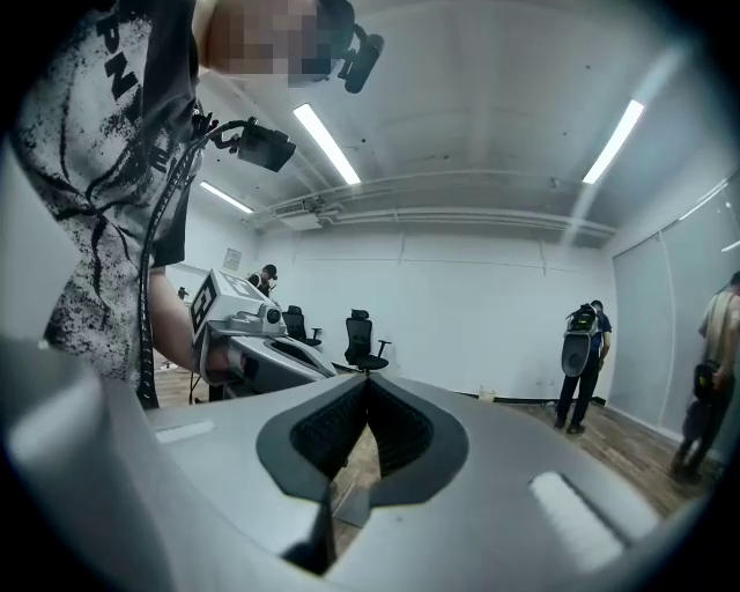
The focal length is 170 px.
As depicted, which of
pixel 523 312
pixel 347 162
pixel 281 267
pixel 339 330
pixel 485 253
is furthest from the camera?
pixel 281 267

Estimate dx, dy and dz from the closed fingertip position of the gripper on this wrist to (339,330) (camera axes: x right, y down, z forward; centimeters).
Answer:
(-61.6, 73.1, 325.3)

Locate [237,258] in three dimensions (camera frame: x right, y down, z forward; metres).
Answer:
(-3.982, -0.958, 4.428)

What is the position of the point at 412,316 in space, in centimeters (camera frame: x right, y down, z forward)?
(69.9, 43.7, 288.7)

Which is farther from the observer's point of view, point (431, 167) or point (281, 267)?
point (281, 267)

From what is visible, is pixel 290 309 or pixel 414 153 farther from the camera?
pixel 290 309

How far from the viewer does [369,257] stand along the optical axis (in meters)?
3.41

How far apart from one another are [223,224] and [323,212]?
10.610 ft

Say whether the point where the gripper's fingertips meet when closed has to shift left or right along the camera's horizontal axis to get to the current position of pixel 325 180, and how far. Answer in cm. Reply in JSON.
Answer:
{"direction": "left", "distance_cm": 89.4}

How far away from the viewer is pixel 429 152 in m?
2.39

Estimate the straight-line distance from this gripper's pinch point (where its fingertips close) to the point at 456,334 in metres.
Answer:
2.88

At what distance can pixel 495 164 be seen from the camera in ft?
7.44

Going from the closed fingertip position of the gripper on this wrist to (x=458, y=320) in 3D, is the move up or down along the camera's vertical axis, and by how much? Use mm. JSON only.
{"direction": "down", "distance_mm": 433}

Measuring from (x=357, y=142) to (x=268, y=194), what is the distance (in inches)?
99.93

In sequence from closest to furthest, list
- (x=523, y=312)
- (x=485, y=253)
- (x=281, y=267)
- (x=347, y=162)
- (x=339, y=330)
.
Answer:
(x=347, y=162), (x=523, y=312), (x=485, y=253), (x=339, y=330), (x=281, y=267)

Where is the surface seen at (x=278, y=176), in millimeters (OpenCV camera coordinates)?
(-1927, -2373, 2991)

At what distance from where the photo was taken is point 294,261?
4.16 m

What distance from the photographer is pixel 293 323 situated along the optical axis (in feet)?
11.28

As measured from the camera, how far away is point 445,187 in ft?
9.26

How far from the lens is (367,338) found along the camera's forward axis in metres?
2.89

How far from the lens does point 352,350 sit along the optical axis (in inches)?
102.96

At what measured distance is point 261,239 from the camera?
193.65 inches

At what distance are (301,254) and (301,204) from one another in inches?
51.41

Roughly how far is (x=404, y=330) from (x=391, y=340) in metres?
0.29

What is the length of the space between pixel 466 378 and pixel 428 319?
113.8cm

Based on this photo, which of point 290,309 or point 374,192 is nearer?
point 374,192

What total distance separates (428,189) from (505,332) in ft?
8.88
